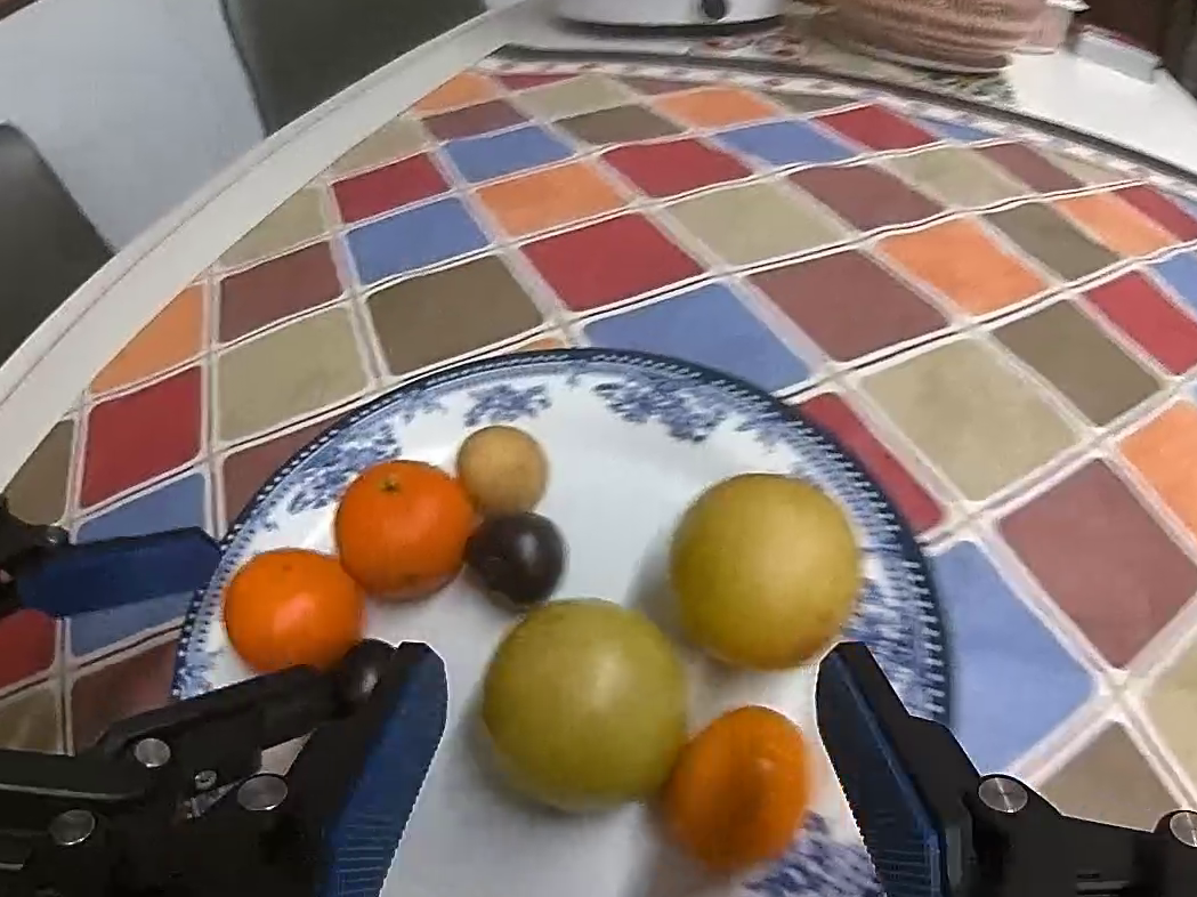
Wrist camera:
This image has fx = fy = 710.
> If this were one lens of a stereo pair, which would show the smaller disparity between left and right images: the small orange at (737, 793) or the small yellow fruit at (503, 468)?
The small yellow fruit.
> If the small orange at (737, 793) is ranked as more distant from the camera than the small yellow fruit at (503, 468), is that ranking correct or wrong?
Wrong.
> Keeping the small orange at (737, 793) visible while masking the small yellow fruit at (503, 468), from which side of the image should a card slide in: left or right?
Left.
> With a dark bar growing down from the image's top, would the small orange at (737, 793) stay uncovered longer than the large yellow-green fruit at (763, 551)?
Yes.
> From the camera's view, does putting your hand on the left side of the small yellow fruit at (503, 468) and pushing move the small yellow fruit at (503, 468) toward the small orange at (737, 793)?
Yes.
